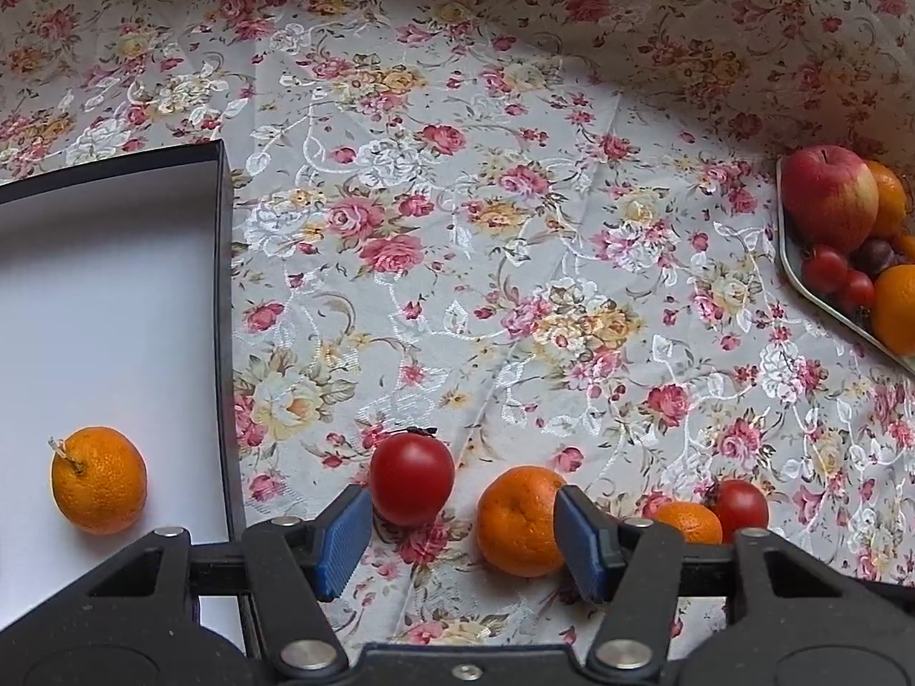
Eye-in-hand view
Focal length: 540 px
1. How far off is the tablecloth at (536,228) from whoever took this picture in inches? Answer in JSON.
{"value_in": 10.8}
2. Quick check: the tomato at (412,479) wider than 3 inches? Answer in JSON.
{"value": false}
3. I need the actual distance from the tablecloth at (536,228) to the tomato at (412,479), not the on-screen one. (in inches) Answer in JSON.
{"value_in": 6.0}
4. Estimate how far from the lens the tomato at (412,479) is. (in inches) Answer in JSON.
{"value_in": 7.6}
